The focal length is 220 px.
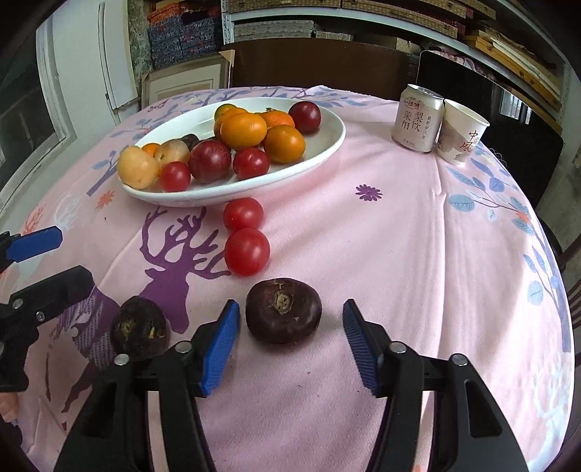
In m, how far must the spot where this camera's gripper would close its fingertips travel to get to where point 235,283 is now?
0.042

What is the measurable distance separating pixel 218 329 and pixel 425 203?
0.674ft

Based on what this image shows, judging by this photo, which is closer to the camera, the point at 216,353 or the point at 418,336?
the point at 216,353

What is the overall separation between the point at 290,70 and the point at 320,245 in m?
1.038

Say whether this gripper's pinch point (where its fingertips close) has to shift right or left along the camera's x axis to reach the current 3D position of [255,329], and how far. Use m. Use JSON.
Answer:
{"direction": "left", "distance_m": 0.020}

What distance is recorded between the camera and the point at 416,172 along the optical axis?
8.71 inches

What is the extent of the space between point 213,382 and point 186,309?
0.230 ft

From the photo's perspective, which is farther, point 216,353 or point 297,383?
point 297,383

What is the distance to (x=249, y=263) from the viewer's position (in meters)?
0.131

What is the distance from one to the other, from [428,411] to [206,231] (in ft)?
0.653

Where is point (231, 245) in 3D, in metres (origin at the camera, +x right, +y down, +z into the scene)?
(-0.037, -0.001, 0.134)

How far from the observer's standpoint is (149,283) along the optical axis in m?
0.138

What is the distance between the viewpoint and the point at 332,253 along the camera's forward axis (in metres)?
0.155

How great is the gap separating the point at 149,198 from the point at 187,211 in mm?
45

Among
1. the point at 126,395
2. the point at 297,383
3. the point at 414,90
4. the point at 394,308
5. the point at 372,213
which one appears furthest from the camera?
the point at 414,90

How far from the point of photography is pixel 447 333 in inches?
4.49

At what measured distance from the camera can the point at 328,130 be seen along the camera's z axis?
0.226 metres

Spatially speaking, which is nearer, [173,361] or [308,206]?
[173,361]

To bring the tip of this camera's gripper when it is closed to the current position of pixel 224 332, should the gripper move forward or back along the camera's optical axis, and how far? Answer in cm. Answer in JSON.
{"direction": "back", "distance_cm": 3.5}

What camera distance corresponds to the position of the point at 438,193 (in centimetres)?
19.9

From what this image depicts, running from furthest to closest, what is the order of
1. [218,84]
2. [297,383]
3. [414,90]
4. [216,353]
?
[218,84] → [414,90] → [297,383] → [216,353]

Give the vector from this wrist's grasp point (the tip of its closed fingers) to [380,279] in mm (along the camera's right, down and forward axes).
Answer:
(58, -15, 13)

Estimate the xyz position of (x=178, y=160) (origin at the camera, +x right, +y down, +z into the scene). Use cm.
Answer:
(-10.6, -8.0, 17.7)

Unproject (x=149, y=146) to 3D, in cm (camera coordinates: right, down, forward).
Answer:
(-15.3, -10.8, 18.5)

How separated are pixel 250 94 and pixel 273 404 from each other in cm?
49.1

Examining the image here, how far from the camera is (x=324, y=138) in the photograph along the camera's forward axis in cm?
22.4

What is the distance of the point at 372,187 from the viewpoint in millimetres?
202
